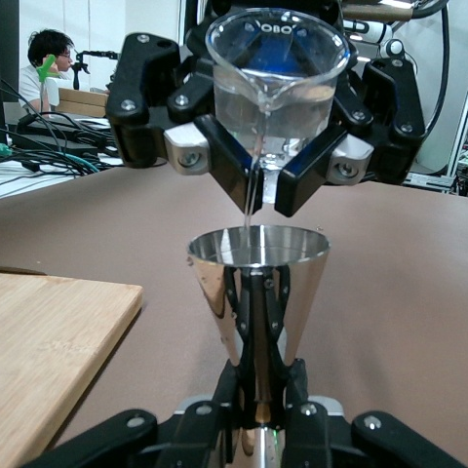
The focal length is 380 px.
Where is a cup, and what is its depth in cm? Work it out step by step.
Pixel: (280, 58)
Edges: (215, 85), (328, 122)
Apparent size = sqrt((328 - 215)^2 + (122 - 85)^2) = 119 px
Physical size ≈ 5.0 cm
Depth = focal length * physical size / apparent size = 380 * 5.0 / 119 = 16.0 cm
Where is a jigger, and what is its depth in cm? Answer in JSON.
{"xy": [258, 272], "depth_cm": 10.7}
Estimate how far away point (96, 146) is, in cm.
97.7
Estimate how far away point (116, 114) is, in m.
0.154
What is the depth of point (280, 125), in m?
0.153
